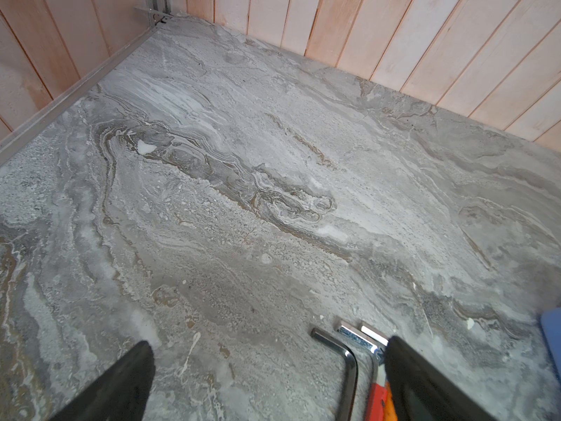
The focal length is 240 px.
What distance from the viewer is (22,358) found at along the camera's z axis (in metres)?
0.153

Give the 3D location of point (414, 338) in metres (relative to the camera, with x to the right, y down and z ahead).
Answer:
(0.126, 0.113, 0.227)

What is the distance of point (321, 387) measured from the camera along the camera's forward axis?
188 mm

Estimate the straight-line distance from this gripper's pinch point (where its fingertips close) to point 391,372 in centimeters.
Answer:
4.7

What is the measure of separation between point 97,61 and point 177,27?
142 mm

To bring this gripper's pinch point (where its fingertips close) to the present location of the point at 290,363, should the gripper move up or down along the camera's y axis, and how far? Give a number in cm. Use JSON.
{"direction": "down", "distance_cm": 6.4}

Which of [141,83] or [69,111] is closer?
[69,111]

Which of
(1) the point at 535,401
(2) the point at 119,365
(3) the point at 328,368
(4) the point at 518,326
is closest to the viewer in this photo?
(2) the point at 119,365

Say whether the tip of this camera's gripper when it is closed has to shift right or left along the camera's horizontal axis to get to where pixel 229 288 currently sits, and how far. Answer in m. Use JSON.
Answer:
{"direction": "left", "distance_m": 0.041}

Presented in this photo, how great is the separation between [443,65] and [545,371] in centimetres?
44.1

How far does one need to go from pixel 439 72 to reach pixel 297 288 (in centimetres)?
47.0

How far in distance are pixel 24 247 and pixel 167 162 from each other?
5.49 inches

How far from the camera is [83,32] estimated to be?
0.341 metres

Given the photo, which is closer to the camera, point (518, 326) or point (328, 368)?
point (328, 368)

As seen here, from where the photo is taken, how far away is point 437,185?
34.8cm

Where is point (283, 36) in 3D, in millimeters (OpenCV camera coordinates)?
(3, -312, 464)

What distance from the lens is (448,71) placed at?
45.0 centimetres

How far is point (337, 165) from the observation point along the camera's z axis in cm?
32.1

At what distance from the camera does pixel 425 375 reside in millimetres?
73

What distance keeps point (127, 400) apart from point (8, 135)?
0.388m

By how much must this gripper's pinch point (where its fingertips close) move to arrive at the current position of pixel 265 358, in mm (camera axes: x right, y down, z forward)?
(-7, 59, 96)

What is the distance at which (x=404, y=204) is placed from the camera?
0.313m

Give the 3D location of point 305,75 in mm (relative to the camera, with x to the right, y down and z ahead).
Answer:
(42, -215, 415)

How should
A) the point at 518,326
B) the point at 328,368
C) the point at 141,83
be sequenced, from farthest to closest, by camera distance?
the point at 141,83, the point at 518,326, the point at 328,368

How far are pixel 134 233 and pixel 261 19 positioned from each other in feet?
1.441

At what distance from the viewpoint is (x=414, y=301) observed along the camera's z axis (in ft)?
0.810

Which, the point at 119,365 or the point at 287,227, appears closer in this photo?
the point at 119,365
